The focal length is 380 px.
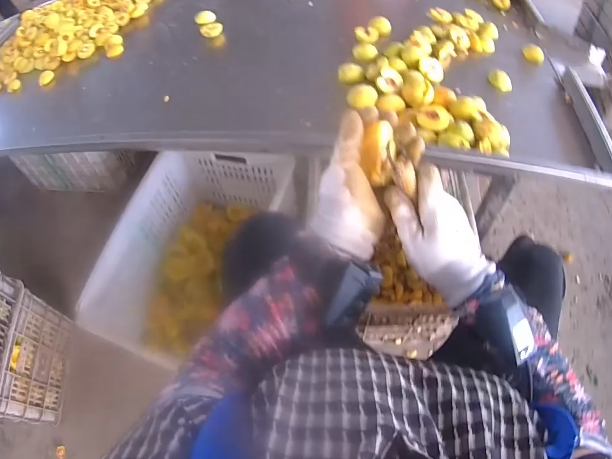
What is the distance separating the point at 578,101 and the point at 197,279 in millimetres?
1092

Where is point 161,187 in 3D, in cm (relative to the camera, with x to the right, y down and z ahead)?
(-37.9, -11.2, 95.0)

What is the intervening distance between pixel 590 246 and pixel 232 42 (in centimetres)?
124.3

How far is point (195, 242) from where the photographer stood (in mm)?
1017

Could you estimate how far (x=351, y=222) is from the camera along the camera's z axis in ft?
1.168

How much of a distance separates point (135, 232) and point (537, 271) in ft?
2.842

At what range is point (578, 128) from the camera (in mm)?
718

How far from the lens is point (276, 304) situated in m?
0.363

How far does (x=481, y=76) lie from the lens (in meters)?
0.831

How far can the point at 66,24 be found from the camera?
1155 millimetres

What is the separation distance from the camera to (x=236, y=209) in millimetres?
1100

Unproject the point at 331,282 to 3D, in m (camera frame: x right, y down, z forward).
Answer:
(0.024, 0.050, 0.362)

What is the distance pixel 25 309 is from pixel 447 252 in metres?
1.003

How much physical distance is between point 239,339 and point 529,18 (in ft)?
4.345

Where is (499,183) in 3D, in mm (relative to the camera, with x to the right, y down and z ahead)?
(392, -98, 708)

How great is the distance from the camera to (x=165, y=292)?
967mm

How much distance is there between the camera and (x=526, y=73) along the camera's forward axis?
0.818m
